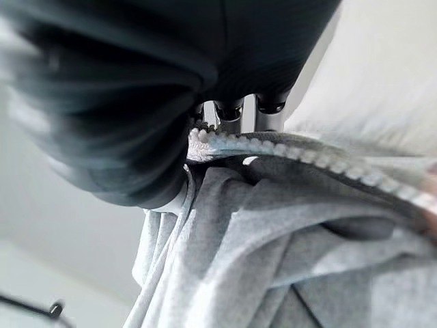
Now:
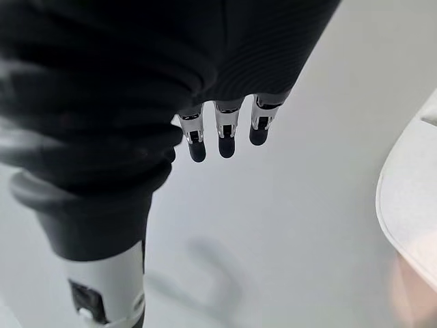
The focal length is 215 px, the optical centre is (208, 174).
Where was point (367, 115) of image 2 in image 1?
hidden
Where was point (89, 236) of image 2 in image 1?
on the gripper
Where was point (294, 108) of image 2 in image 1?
hidden
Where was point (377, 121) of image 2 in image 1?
hidden
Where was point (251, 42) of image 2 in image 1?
on the gripper
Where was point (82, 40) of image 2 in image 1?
on the gripper
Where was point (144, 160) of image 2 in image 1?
on the gripper
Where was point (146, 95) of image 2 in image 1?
on the gripper
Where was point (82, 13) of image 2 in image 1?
on the gripper
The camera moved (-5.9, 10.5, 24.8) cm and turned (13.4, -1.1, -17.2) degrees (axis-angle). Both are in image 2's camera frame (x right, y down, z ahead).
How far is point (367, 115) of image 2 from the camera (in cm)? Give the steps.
Same point in image 1: hidden, so can't triangulate
Estimated depth ≈ 45.7 cm
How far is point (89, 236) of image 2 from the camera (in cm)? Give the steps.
Same point in image 1: it moves with the camera, so can't triangulate
Estimated depth ≈ 6.0 cm
